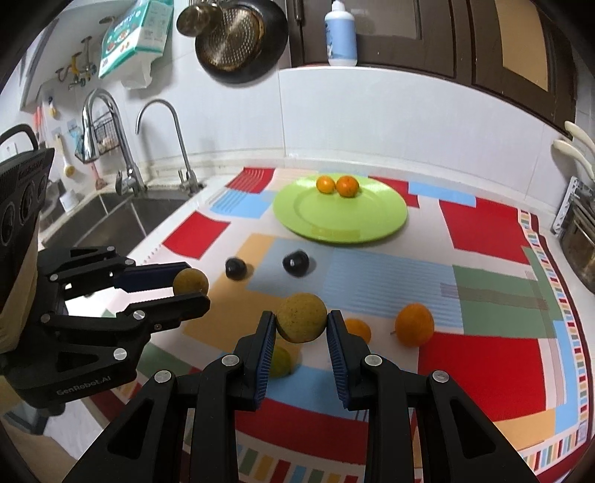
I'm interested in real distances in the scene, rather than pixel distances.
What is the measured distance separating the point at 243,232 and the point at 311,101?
0.976 ft

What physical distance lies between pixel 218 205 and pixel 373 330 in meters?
0.340

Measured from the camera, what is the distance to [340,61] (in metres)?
0.317

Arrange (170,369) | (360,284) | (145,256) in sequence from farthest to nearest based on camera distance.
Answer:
1. (145,256)
2. (360,284)
3. (170,369)

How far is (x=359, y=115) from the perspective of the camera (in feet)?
1.228

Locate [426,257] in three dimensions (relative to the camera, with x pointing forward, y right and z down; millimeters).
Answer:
(278, 170, 2)

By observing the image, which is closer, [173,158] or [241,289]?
[241,289]

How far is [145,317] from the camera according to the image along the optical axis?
0.309 ft

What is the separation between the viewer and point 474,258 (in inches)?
10.55

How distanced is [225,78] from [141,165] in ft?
1.586

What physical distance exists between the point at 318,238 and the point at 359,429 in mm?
222

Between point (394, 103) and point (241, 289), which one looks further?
point (394, 103)

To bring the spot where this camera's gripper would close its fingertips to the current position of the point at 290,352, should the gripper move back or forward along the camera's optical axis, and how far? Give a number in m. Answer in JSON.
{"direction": "forward", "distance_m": 0.068}

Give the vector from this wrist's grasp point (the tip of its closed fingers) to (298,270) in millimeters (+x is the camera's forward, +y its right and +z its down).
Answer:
(127, -4, -20)

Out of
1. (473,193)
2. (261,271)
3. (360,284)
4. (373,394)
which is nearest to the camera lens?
(373,394)

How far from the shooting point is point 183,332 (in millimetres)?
215

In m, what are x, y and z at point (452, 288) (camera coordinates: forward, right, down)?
(0.234, 0.185, 0.041)

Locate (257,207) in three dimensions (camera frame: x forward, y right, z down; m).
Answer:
(0.396, -0.076, -0.085)

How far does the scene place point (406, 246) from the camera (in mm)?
297

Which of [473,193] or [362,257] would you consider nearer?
[362,257]

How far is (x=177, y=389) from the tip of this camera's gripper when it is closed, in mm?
83

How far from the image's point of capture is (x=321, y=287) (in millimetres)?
254

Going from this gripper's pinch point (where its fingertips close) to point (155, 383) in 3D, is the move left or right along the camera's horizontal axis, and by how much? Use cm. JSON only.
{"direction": "left", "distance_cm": 4.9}

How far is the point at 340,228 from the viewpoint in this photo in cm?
32.7

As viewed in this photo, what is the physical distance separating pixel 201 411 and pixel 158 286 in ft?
0.391

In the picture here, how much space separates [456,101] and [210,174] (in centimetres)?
60.5

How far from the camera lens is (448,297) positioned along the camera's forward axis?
0.226 meters
